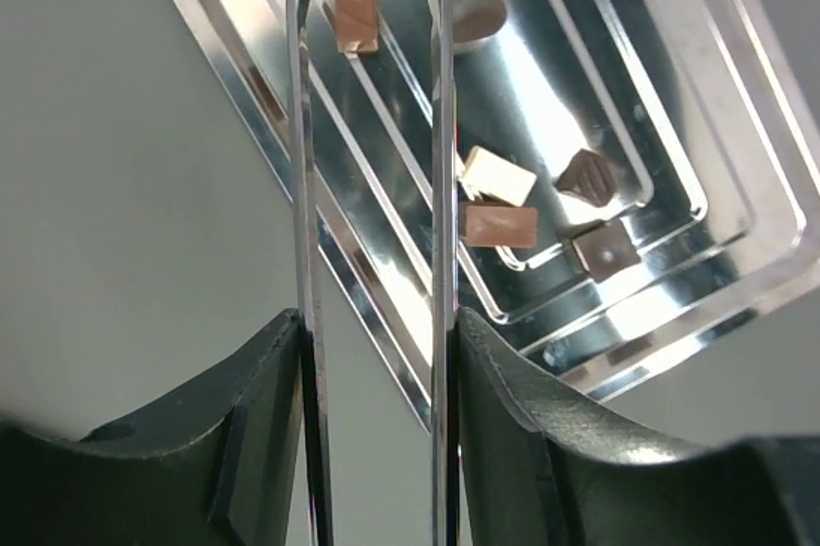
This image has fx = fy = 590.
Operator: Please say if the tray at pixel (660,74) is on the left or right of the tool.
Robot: Right.
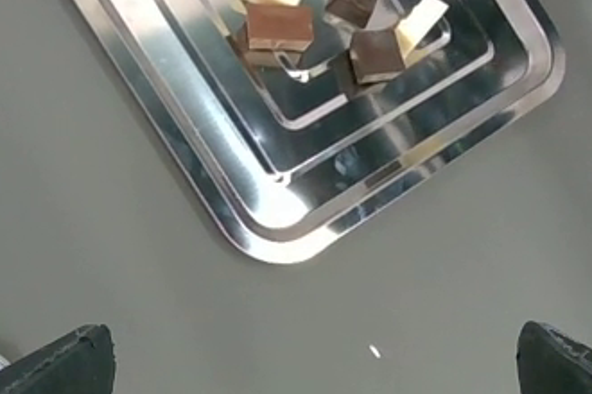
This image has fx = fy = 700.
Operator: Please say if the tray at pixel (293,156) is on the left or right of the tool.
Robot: Left.
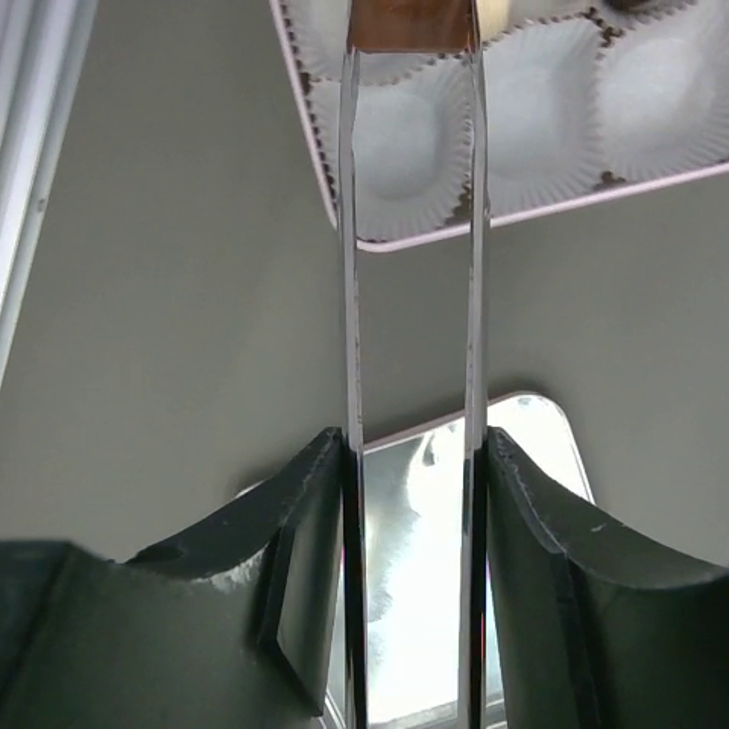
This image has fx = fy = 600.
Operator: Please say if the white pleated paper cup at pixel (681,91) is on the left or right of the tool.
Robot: Right.
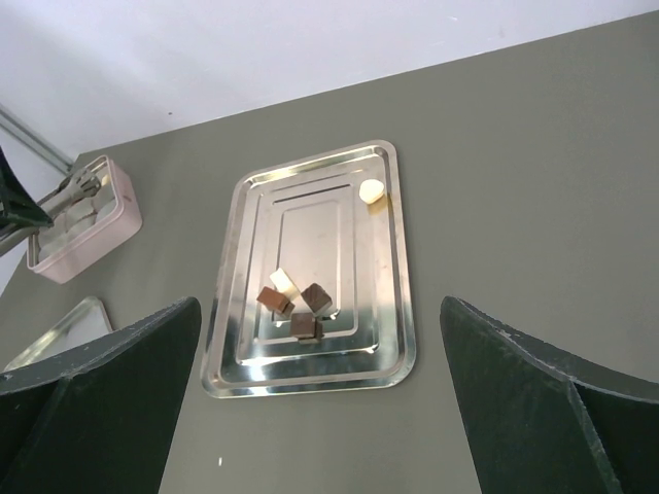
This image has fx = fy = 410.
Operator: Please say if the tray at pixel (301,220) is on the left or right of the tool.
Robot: Left.
